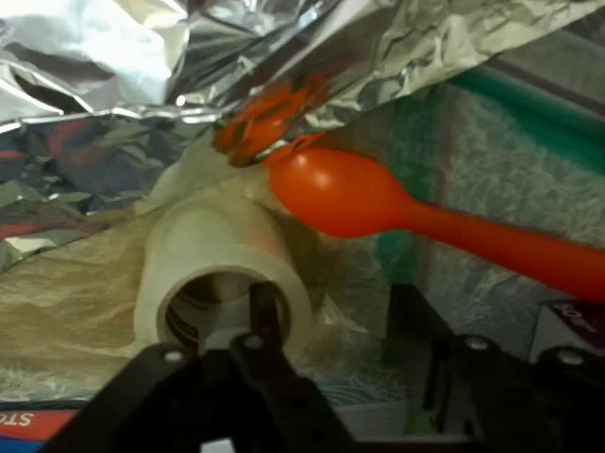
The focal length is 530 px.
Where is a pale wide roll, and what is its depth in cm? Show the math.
Location: (215, 245)
Edges: (145, 266), (299, 280)
Apparent span = √((299 − 145)² + (280 − 266)²) = 155 px
Physical span ≈ 5.2 cm
Distance = focal length × physical span / apparent span = 530 × 5.2 / 155 = 17.8 cm
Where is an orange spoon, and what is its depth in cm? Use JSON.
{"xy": [337, 189], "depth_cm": 19.6}
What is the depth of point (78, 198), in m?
0.179
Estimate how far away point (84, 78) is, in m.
0.171
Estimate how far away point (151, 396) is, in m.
0.105
